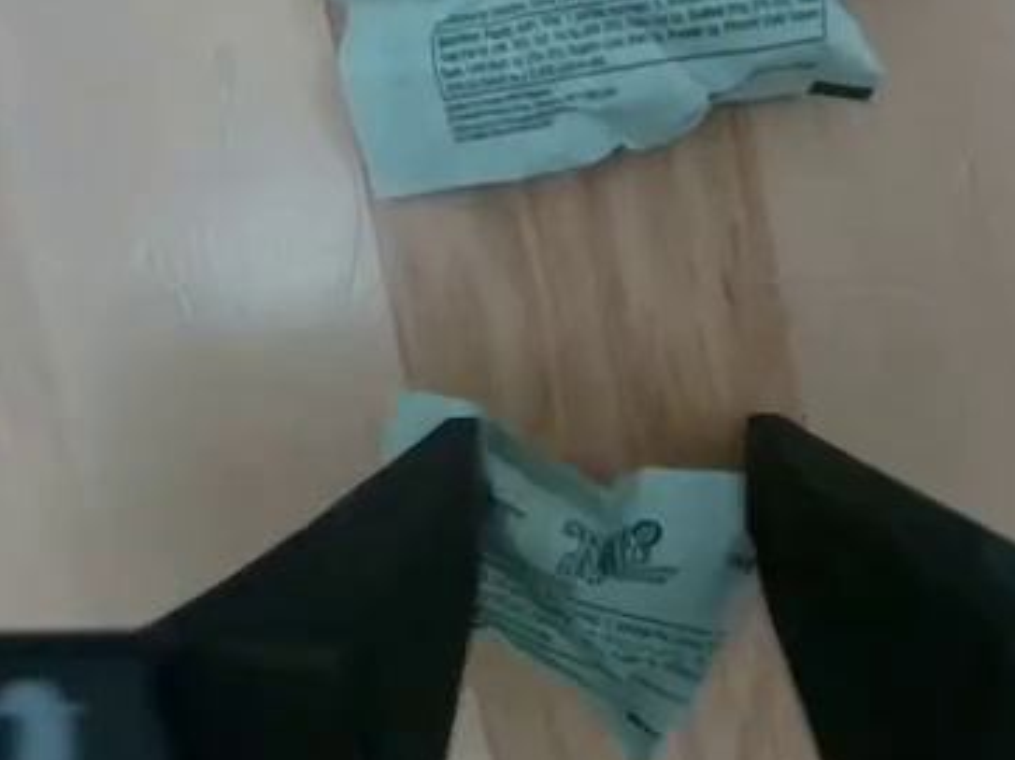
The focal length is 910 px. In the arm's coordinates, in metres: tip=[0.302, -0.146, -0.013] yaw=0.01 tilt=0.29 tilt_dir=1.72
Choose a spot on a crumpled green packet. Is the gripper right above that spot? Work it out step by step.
Crumpled green packet: pixel (584, 584)
Spot straight below the gripper: (622, 462)
Offset right in the picture ~ -0.005 m
Offset up in the picture ~ -0.014 m
Picture right, in the arm's axes = (cos(yaw), sin(yaw)) = (cos(0.01), sin(0.01)) = (1.000, 0.010)
Picture up, in the arm's axes = (-sin(yaw), cos(yaw)) = (-0.010, 1.000)
Move = offset right * picture right + offset up * picture up = -0.005 * (1.000, 0.010) + (-0.014) * (-0.010, 1.000) = (-0.005, -0.014) m
New position = tip + move = (0.302, -0.146) + (-0.005, -0.014) = (0.297, -0.160) m
Distance to move = sqrt((-0.005)**2 + (-0.014)**2) = 0.015 m
Lined up (within 0.02 m)? 0.015 < 0.02, so yes
